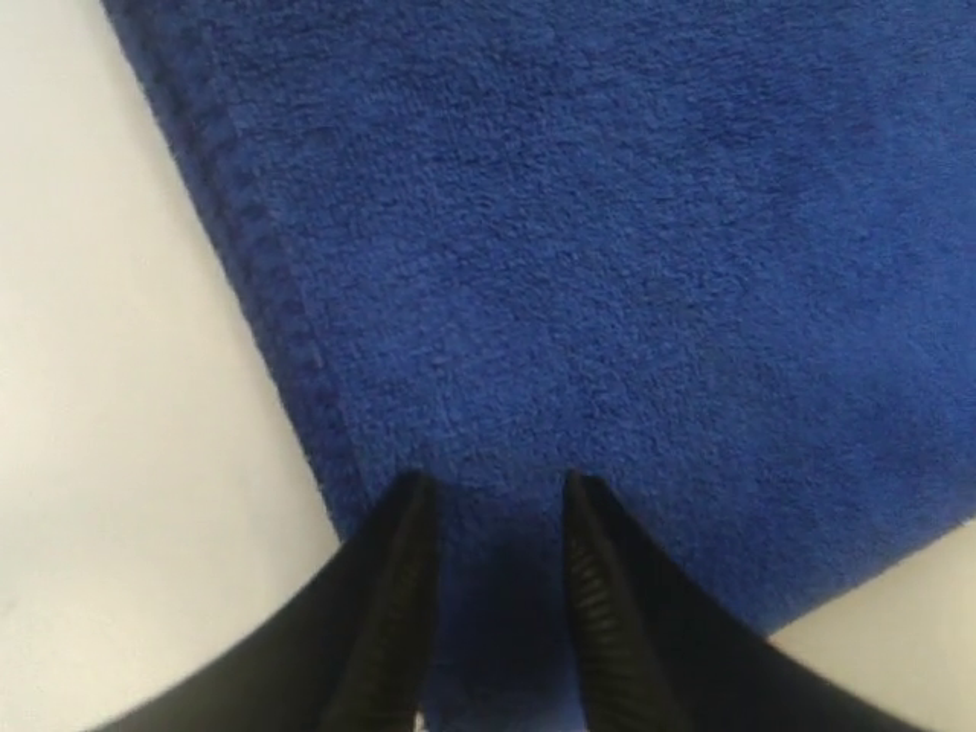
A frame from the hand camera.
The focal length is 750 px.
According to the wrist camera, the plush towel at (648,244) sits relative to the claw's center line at 0.04 m up.
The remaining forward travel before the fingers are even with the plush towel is 0.02 m.
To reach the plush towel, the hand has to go right.
